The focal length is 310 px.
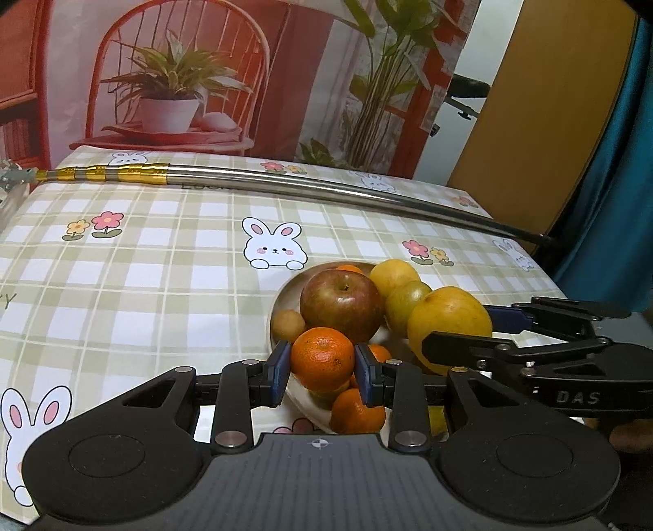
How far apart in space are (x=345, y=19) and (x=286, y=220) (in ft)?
1.779

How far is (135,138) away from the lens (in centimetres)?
56.3

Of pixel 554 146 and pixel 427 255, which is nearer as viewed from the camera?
pixel 427 255

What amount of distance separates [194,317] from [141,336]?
0.050 meters

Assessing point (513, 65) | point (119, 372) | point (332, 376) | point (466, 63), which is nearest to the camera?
point (332, 376)

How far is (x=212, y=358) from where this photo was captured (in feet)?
0.724

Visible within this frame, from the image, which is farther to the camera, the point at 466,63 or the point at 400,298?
the point at 466,63

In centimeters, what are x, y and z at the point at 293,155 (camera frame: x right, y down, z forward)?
(-7.0, -31.5, 75.1)

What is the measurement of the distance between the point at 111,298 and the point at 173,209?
0.516 feet

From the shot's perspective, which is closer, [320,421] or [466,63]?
[320,421]

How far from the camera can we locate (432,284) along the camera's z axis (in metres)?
0.372

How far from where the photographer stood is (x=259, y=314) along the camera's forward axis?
267 mm

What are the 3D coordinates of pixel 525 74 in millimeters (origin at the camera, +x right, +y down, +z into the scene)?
(506, -501, 501)

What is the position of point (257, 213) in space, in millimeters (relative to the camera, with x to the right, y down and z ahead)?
(-82, -81, 383)

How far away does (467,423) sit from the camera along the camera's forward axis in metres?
0.061

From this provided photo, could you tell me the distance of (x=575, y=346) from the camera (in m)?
0.111

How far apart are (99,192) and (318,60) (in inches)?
21.68

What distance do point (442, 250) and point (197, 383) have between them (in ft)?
1.400

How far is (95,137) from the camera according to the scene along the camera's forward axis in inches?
20.23

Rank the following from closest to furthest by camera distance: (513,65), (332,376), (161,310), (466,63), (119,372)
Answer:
(332,376) < (119,372) < (161,310) < (513,65) < (466,63)

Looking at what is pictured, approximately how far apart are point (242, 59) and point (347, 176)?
0.363 m

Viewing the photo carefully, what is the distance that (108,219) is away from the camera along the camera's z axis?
29.8cm

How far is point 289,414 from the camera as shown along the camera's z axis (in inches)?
8.06
